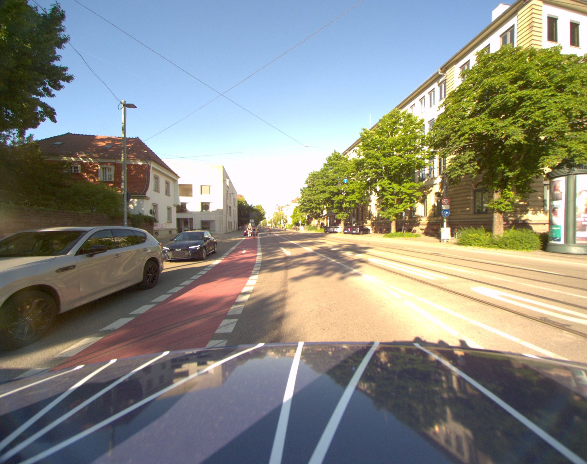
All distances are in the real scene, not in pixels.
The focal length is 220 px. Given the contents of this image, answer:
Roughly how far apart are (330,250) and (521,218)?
1634 cm

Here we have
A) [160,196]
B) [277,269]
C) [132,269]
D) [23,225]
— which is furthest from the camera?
[160,196]

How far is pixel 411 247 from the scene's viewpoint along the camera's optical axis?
15.9 meters

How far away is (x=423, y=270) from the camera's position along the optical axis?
7887mm

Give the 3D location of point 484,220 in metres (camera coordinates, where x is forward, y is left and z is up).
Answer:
(20.29, -17.93, 1.13)

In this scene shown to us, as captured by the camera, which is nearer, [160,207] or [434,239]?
[434,239]

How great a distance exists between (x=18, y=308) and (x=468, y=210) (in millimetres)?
28771

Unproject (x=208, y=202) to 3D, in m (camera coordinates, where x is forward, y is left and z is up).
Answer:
(44.67, 16.65, 5.81)

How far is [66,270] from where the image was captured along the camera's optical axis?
12.7 feet

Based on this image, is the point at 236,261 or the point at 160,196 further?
the point at 160,196

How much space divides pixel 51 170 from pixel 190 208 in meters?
31.7

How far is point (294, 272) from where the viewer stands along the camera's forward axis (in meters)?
8.23

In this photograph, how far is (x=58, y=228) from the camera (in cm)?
1160

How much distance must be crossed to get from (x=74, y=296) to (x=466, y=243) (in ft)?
64.3

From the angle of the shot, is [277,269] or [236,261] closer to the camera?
[277,269]

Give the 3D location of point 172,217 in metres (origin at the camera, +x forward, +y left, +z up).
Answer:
(28.79, 15.15, 1.80)

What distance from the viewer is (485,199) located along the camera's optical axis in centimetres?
2463

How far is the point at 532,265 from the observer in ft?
28.9

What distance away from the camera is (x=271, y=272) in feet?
27.2

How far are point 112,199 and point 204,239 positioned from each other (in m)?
8.67

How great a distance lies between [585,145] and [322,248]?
561 inches

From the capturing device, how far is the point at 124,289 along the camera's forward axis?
514cm

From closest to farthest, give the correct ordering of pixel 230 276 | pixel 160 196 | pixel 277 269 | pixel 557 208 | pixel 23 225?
pixel 230 276 → pixel 277 269 → pixel 23 225 → pixel 557 208 → pixel 160 196
